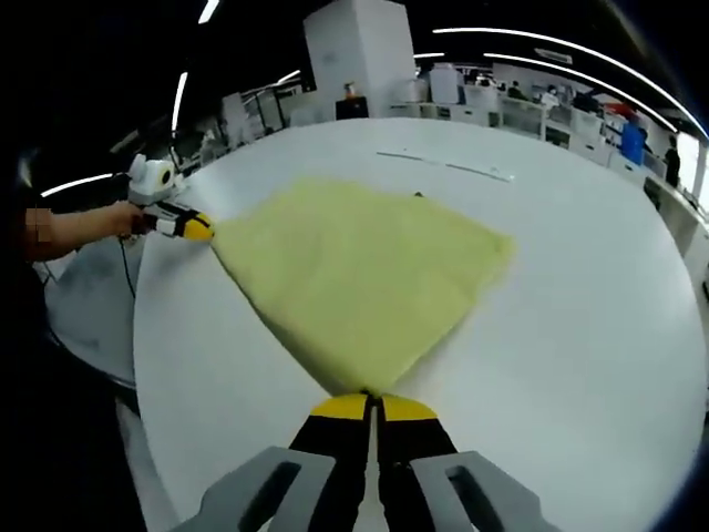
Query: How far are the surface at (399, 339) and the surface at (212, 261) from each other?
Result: 11 in.
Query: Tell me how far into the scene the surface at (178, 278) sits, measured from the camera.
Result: 10 in.
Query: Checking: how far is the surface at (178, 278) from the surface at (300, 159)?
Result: 18 in.
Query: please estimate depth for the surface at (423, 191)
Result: 12 in.
